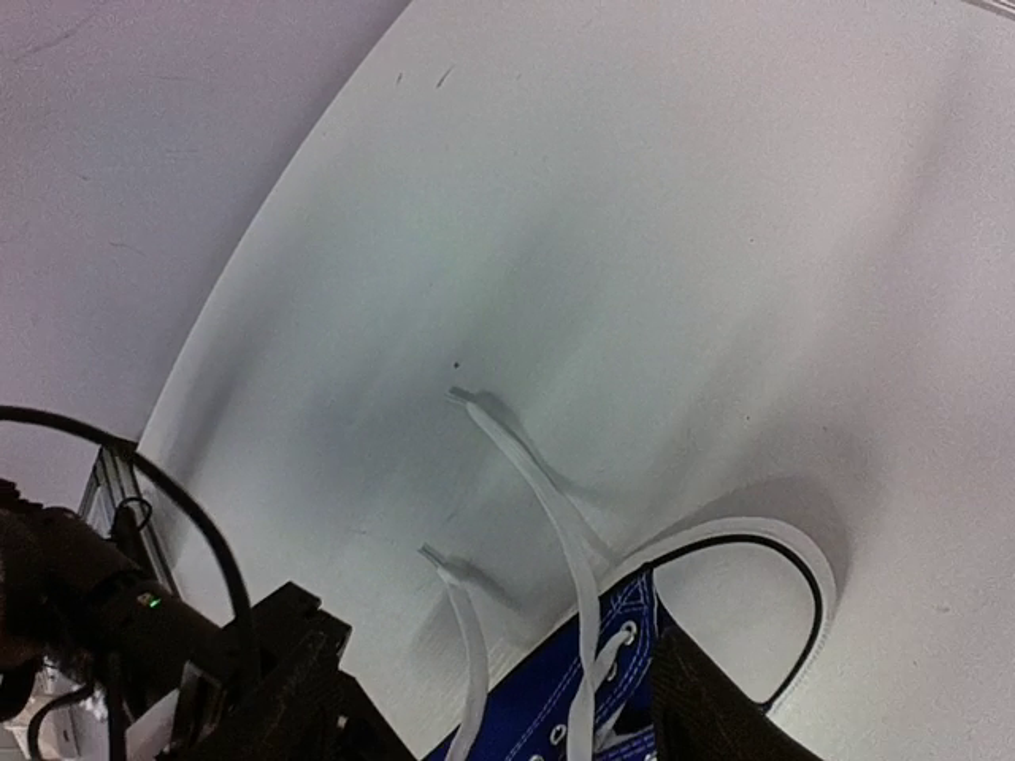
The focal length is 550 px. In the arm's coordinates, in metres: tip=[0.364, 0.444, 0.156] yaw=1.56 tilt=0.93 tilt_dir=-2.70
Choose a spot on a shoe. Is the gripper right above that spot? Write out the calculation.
Shoe: at (746, 585)
Spot straight below the gripper: (658, 606)
Error right in the image ~ 0.034 m
Error up in the image ~ 0.005 m
Image right, in the arm's axes = (cos(yaw), sin(yaw)) = (cos(1.56), sin(1.56)) = (0.011, 1.000)
Image up, in the arm's axes = (-sin(yaw), cos(yaw)) = (-1.000, 0.011)
Move = error right * image right + error up * image up = 0.034 * (0.011, 1.000) + 0.005 * (-1.000, 0.011) = (-0.005, 0.034) m
New position = tip + move = (0.364, 0.444) + (-0.005, 0.034) = (0.359, 0.478) m
Distance to move = sqrt((-0.005)**2 + 0.034**2) = 0.034 m
Lined up (within 0.02 m)? 0.034 >= 0.02, so no
